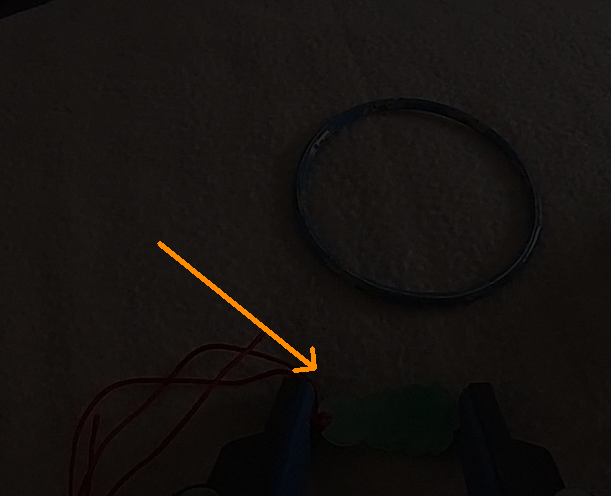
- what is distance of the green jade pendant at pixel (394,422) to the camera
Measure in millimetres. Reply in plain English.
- The green jade pendant at pixel (394,422) appears at a camera distance of 113 millimetres.
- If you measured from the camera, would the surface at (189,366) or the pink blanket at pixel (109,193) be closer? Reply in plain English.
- Between the surface at (189,366) and the pink blanket at pixel (109,193), the one more in the foreground is the surface at (189,366).
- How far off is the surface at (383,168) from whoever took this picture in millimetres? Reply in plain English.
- The distance from the camera to the surface at (383,168) comes out to 157 millimetres.
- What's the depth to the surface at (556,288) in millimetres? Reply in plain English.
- In camera coordinates, the surface at (556,288) has a depth of 135 millimetres.
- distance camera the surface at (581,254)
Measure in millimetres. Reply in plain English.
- Measured from the camera, the surface at (581,254) is 140 millimetres away.
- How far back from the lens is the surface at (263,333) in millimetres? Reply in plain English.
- In camera coordinates, the surface at (263,333) has a depth of 130 millimetres.
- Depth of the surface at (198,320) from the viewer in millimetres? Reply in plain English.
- From where the picture was taken, the surface at (198,320) is about 132 millimetres away.
